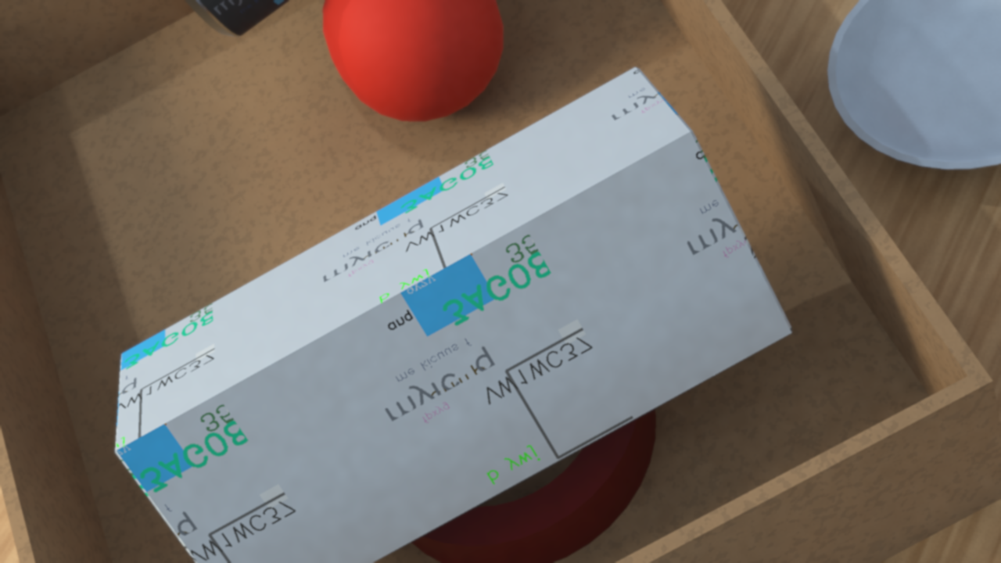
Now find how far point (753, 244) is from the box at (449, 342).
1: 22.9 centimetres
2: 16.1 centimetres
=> 2
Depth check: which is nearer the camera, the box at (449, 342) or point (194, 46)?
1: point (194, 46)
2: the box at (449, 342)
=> 2
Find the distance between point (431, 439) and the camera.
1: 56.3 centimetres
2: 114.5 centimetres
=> 1
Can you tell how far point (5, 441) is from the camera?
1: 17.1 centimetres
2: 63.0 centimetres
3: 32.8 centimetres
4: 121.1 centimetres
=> 2
